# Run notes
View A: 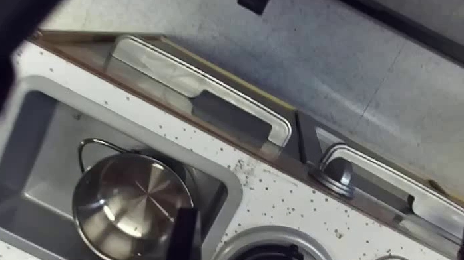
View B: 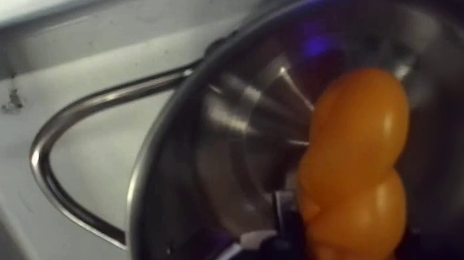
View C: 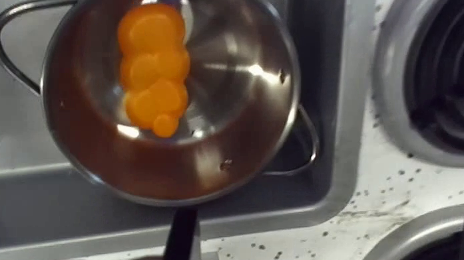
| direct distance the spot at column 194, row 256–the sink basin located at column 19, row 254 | 17.6 centimetres |
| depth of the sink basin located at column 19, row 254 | 26.8 centimetres |
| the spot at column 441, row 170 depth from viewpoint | 28.9 centimetres |
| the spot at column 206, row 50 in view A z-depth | 108.0 centimetres |
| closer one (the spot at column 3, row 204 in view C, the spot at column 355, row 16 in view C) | the spot at column 355, row 16 in view C |
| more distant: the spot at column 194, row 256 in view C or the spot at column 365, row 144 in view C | the spot at column 365, row 144 in view C |
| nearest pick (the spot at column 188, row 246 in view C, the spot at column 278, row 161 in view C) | the spot at column 188, row 246 in view C |
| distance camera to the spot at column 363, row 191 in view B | 11.1 centimetres |
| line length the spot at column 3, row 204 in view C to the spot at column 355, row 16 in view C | 21.7 centimetres |
